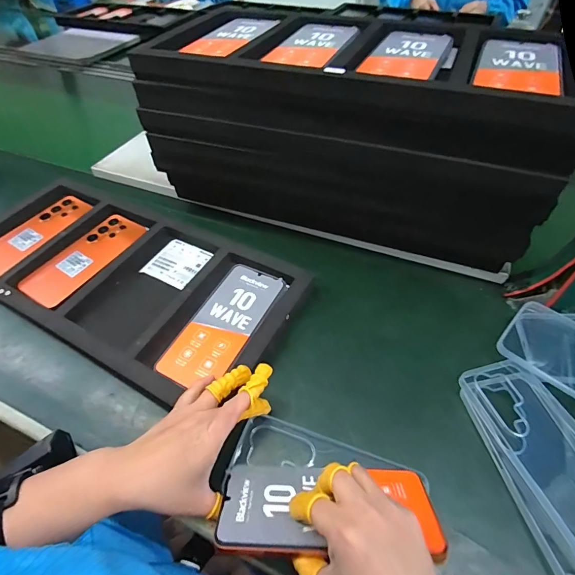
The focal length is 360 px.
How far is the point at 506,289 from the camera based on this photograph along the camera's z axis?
46.6 centimetres

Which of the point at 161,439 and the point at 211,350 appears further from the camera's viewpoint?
the point at 211,350

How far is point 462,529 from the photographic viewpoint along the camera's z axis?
1.031 ft

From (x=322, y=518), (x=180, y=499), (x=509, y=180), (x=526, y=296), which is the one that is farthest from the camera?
(x=526, y=296)

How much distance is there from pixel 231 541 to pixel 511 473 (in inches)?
9.98

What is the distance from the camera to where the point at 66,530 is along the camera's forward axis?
0.887ft

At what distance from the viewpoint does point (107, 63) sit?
1.067m

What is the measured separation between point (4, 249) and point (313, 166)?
46.5cm

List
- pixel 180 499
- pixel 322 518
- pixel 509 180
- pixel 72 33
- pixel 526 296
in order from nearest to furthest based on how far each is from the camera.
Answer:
pixel 322 518
pixel 180 499
pixel 509 180
pixel 526 296
pixel 72 33

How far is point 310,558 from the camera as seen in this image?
0.264 m

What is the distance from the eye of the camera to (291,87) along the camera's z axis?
1.198 ft

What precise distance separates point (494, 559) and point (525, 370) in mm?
177

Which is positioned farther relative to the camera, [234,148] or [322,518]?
[234,148]

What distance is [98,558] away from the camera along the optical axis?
0.774ft

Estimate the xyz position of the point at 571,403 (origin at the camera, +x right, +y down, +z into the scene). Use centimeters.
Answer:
(28.2, 11.5, 36.9)

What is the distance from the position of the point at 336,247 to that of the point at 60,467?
397mm

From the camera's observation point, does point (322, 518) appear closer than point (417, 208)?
Yes

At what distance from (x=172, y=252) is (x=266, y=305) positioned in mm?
179

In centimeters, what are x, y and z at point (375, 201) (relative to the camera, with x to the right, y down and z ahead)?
(10.7, -10.6, 43.9)

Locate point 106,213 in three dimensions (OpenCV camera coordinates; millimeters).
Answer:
(-283, -116, 559)

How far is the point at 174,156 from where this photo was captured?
49.5 cm

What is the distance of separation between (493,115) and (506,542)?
0.365 meters

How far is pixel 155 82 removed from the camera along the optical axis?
42.2 centimetres
